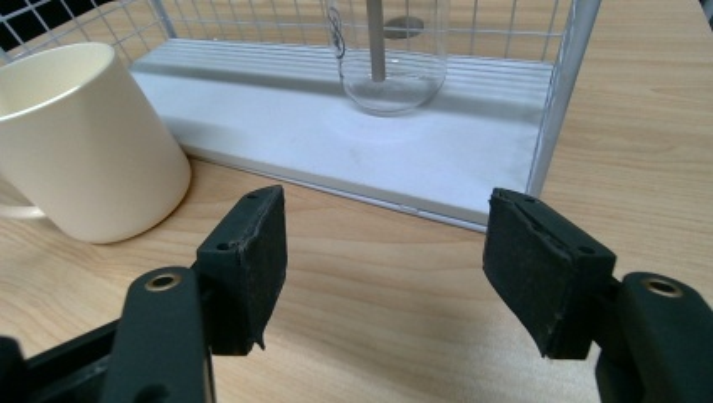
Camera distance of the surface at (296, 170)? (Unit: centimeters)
That's 22.0 cm.
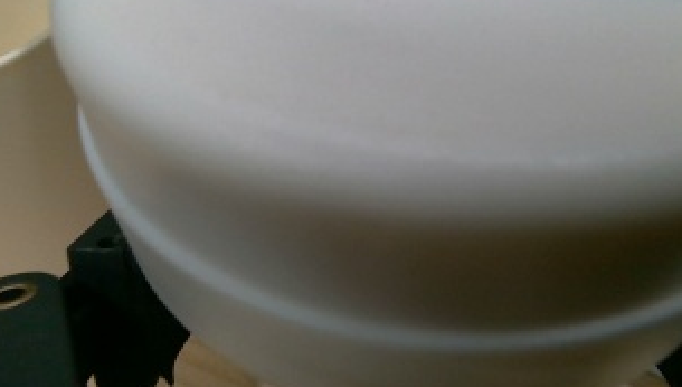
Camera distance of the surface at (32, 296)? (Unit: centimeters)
That's 6.8 cm.
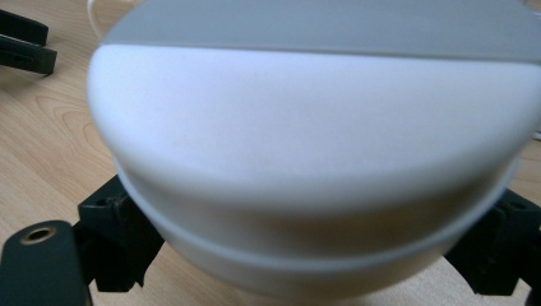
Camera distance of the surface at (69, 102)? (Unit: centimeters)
That's 23.7 cm.
